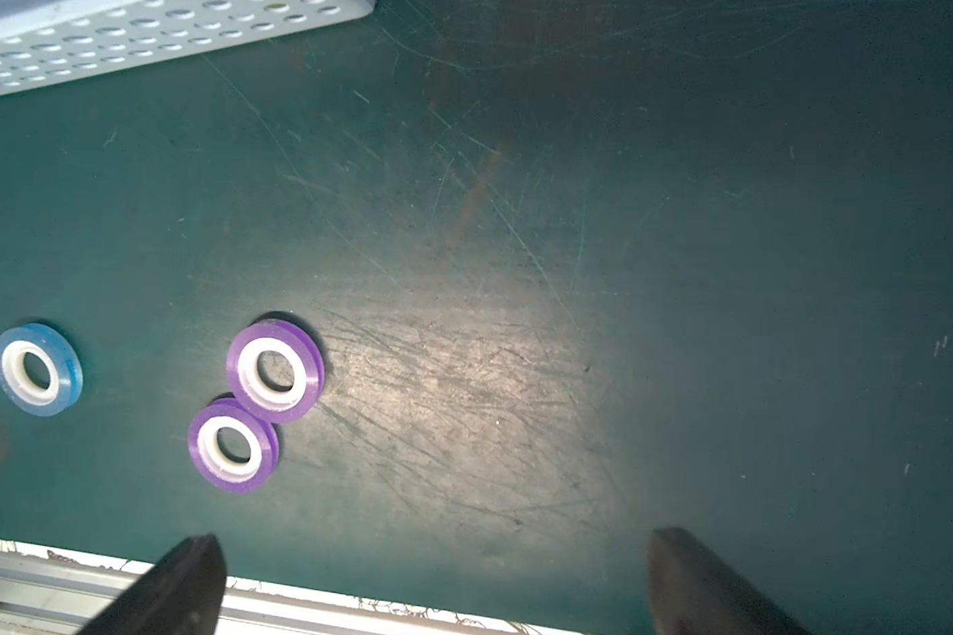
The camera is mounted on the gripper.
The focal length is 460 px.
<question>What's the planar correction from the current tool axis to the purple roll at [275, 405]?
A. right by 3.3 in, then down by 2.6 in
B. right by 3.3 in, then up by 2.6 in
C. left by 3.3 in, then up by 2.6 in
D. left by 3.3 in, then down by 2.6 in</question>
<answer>D. left by 3.3 in, then down by 2.6 in</answer>
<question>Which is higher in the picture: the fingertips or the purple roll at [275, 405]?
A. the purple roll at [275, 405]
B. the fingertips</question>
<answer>A. the purple roll at [275, 405]</answer>
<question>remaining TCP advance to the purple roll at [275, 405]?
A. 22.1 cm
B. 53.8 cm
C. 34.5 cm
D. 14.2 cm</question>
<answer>D. 14.2 cm</answer>
